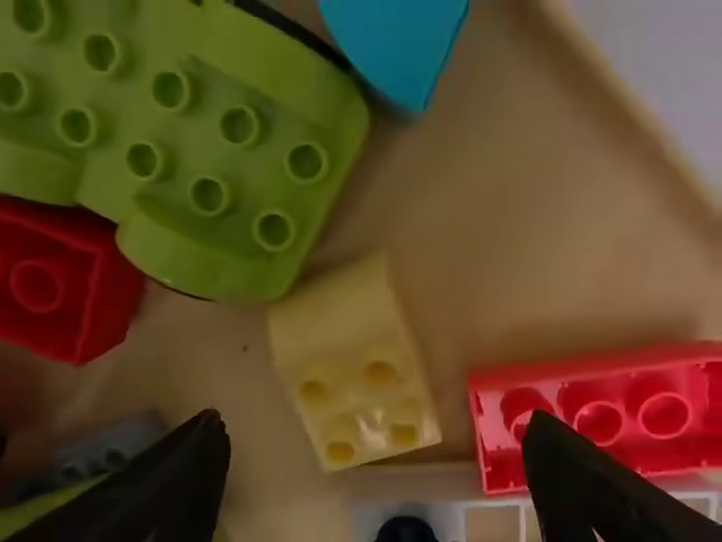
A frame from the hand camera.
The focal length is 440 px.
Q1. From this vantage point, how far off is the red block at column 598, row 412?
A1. Approximately 11.1 cm

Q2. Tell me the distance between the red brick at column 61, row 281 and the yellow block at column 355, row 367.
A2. Approximately 7.2 cm

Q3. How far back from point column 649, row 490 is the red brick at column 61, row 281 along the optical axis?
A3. Approximately 4.1 cm

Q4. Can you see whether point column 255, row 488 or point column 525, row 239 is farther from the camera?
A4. Point column 255, row 488

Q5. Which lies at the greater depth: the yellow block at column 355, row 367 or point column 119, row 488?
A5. The yellow block at column 355, row 367

